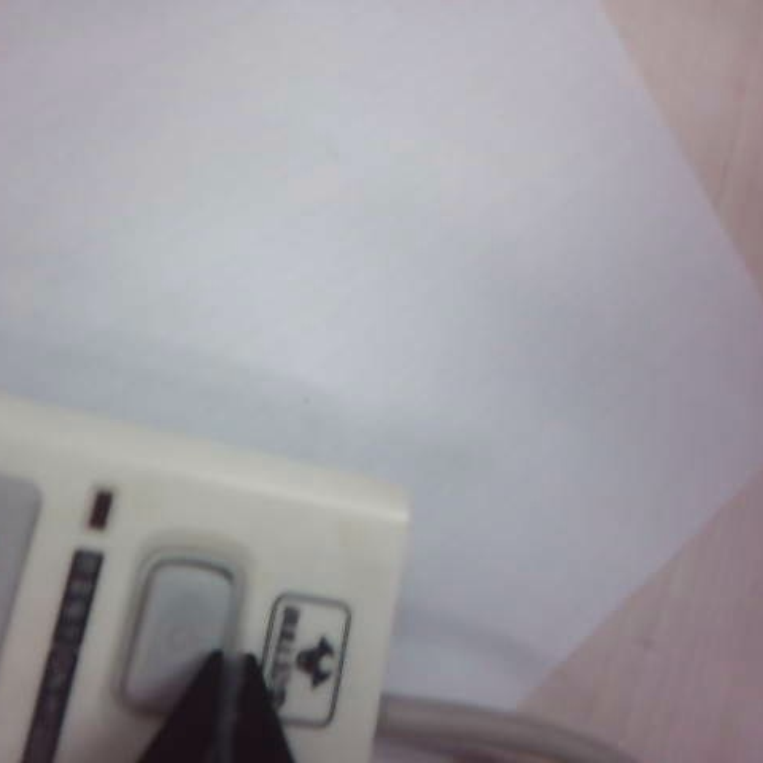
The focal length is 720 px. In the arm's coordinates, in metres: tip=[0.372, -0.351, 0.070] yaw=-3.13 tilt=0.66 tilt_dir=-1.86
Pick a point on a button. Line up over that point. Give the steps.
Button: at (180, 622)
Going straight down, the gripper lands at: (230, 672)
Gap right in the image ~ -0.007 m
Gap up in the image ~ 0.007 m
Image right, in the arm's axes = (cos(yaw), sin(yaw)) = (cos(-3.13), sin(-3.13)) = (-1.000, -0.012)
Image up, in the arm's axes = (-sin(yaw), cos(yaw)) = (0.012, -1.000)
Move = gap right * image right + gap up * image up = -0.007 * (-1.000, -0.012) + 0.007 * (0.012, -1.000) = (0.007, -0.007) m
Target = tip + move = (0.372, -0.351) + (0.007, -0.007) = (0.379, -0.358) m
Distance to move = sqrt(0.007**2 + (-0.007)**2) = 0.010 m
Lined up before the move (within 0.02 m)? 0.010 < 0.02, so yes
